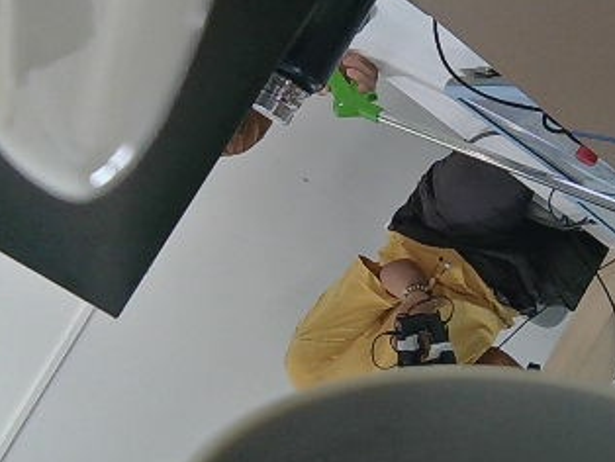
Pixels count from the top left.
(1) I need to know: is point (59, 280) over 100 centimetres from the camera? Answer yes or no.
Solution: No.
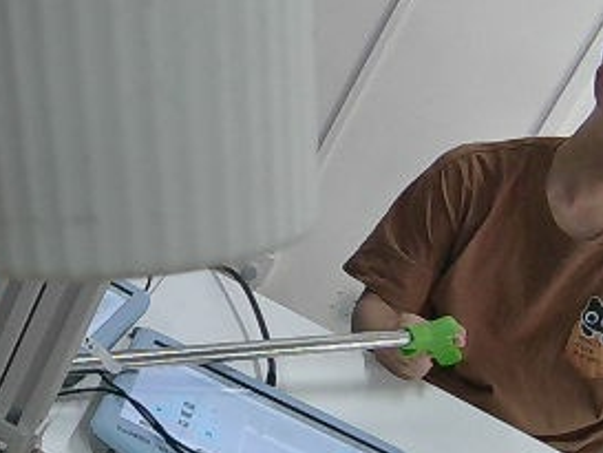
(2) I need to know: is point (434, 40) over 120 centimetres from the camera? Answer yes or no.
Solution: Yes.
